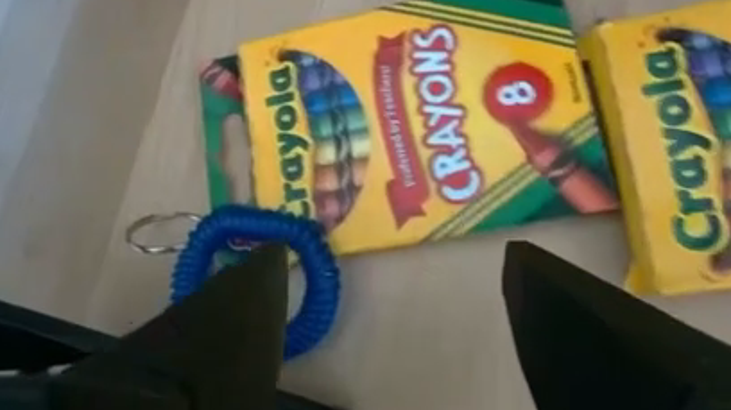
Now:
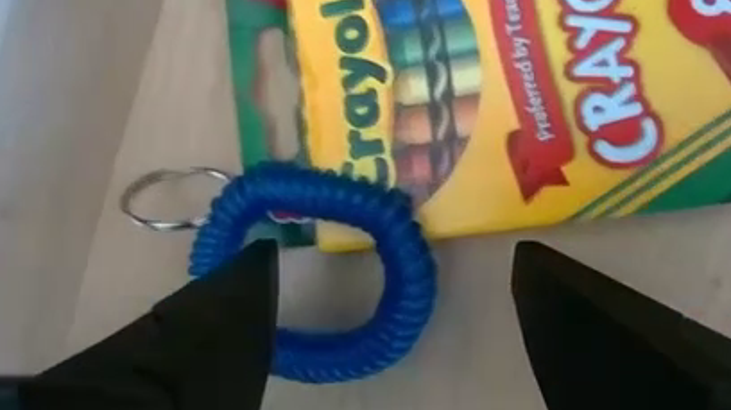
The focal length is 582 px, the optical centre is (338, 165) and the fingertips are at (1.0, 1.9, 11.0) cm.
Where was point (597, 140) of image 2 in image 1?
[443, 185]
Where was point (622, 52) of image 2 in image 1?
[457, 128]
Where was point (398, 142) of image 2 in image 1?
[316, 190]
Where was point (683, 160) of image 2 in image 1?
[494, 197]
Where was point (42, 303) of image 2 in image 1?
[60, 314]
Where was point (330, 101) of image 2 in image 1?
[271, 163]
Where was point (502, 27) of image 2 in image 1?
[383, 113]
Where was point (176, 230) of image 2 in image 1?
[164, 253]
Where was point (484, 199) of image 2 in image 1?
[371, 227]
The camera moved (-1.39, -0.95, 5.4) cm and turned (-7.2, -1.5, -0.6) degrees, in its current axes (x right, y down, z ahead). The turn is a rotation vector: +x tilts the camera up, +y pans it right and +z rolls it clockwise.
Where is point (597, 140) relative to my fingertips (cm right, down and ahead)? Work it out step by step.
In image 1: (443, 185)
Lens distortion: small
Corrected for the turn = (443, 185) rotated by (7.2, 1.5, 0.6) degrees = (459, 113)
Shift in x = 459 − 597 = -138 px
Pixels from centre = 459 − 338 = 121 px
Depth = (focal length × move right − pixels from centre × move ahead) / shift = (582 × (-1.39) − 121 × 5.4) / (-138) = (-808.98 − 653.4) / (-138) = -1462.38 / (-138) = 10.6 cm
Right of the camera = (x − centre x) × depth / focal length = (597 − 338) × 10.6 / 582 = 4.7 cm
Down from the camera = (y − centre y) × depth / focal length = (140 − 165) × 10.6 / 582 = -0.5 cm
From the fingertips = (right, down, depth) − fingertips = (4.7, -0.5, 10.6) − (1.0, 1.9, 11.0) = (3.7, -2.4, -0.4) cm
Between the fingers? no
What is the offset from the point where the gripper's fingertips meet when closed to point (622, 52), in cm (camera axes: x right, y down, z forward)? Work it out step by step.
In image 1: (457, 128)
Lens distortion: small
Corrected for the turn = (457, 128) rotated by (7.2, 1.5, 0.6) degrees = (476, 55)
Shift in x = 476 − 622 = -146 px
Pixels from centre = 476 − 338 = 138 px
Depth = (focal length × move right − pixels from centre × move ahead) / shift = (582 × (-1.39) − 138 × 5.4) / (-146) = (-808.98 − 745.2) / (-146) = -1554.18 / (-146) = 10.6 cm
Right of the camera = (x − centre x) × depth / focal length = (622 − 338) × 10.6 / 582 = 5.2 cm
Down from the camera = (y − centre y) × depth / focal length = (52 − 165) × 10.6 / 582 = -2.1 cm
From the fingertips = (right, down, depth) − fingertips = (5.2, -2.1, 10.6) − (1.0, 1.9, 11.0) = (4.2, -4.0, -0.4) cm
Between the fingers? no
